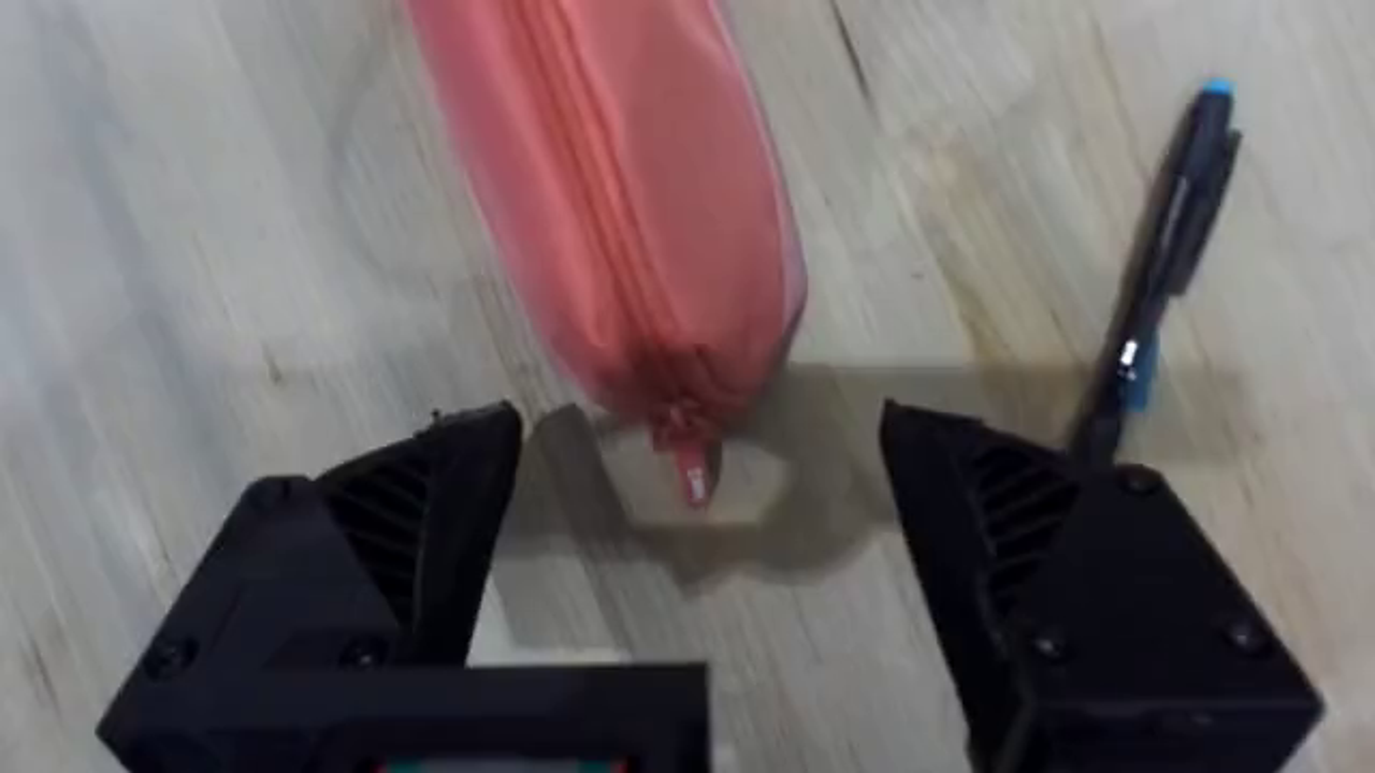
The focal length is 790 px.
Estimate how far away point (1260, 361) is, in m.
0.22
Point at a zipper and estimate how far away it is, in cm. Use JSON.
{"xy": [684, 430], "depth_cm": 20.7}
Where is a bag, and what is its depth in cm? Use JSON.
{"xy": [604, 114], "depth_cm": 16.1}
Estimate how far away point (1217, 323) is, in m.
0.22
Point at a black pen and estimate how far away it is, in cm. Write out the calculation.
Pixel: (1195, 174)
Opposite edges: (1135, 264), (1188, 282)
Size in pixels = √((1188 − 1135)² + (282 − 264)²) = 56 px
Real size ≈ 1.5 cm
Depth = focal length × real size ÷ size in pixels = 790 × 1.5 ÷ 56 = 21.2 cm
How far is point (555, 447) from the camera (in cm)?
25.0
